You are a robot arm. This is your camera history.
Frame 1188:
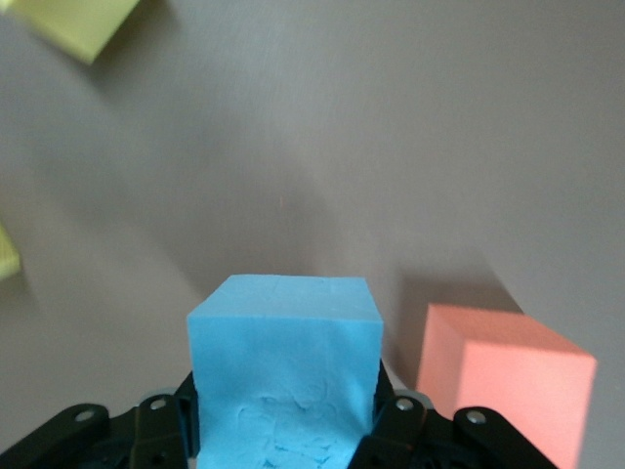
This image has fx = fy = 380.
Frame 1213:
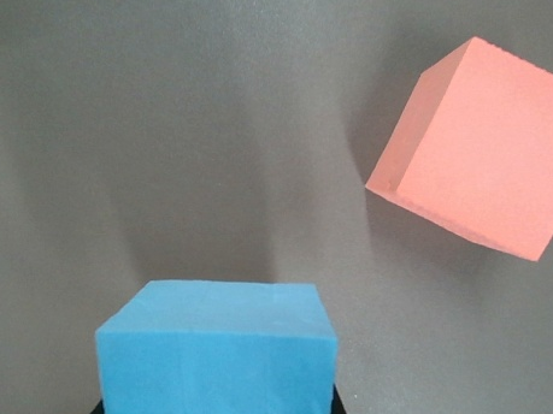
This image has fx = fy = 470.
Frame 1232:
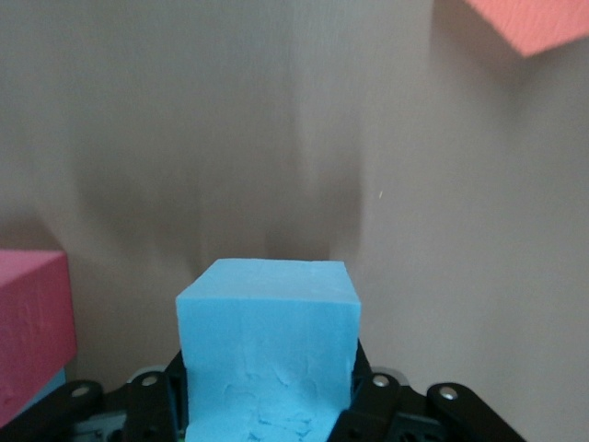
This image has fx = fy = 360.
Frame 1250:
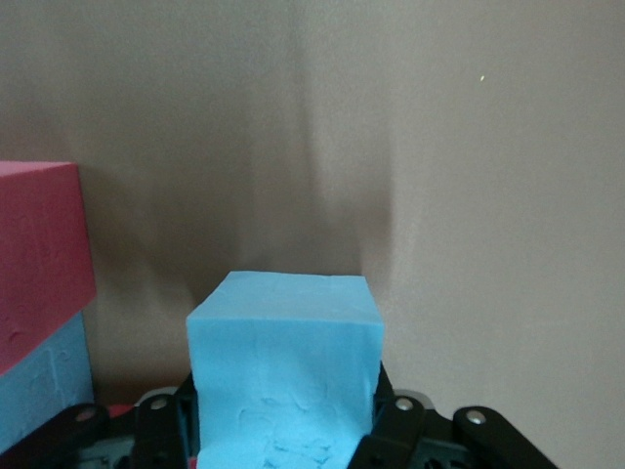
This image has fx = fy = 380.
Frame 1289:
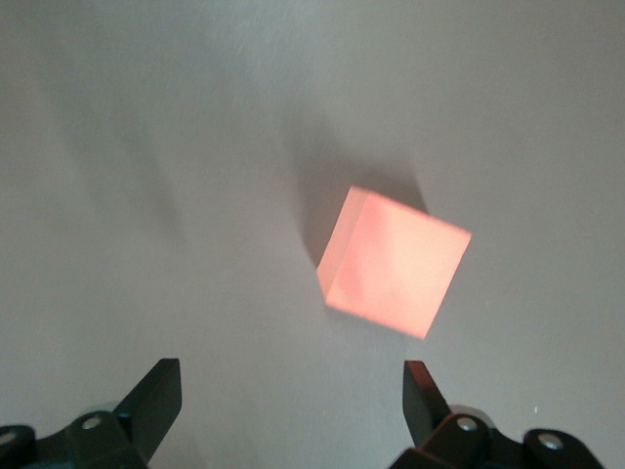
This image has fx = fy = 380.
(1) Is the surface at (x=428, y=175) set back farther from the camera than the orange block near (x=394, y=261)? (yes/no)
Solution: Yes.
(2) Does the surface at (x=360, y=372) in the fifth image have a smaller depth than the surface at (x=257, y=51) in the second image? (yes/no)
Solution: No.
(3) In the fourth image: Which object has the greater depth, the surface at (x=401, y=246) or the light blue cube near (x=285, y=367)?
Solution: The surface at (x=401, y=246).
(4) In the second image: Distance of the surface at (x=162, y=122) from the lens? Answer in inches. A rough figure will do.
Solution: 9 inches.
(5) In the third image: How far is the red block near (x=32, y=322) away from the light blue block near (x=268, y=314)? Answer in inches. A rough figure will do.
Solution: 5 inches.
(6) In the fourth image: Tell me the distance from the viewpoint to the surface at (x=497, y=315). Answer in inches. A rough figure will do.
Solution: 7 inches.
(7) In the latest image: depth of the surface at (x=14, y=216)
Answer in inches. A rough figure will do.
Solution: 9 inches.
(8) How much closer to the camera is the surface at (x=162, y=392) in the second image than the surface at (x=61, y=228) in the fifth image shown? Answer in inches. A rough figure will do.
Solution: 5 inches.
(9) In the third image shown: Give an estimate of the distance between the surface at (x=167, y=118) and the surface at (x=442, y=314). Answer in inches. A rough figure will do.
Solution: 7 inches.
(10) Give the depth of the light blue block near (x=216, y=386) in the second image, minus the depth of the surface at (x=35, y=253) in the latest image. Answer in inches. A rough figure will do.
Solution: -5 inches.
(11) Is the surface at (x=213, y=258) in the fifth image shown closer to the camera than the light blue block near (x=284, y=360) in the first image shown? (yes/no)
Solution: No.
